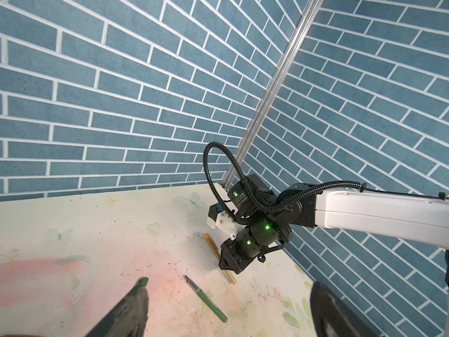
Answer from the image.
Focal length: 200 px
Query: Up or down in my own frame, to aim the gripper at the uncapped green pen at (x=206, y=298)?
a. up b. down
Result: b. down
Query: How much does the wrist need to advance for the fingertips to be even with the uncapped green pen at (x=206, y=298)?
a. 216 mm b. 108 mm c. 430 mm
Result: a. 216 mm
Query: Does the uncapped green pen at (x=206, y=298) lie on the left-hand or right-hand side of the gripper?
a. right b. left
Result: b. left
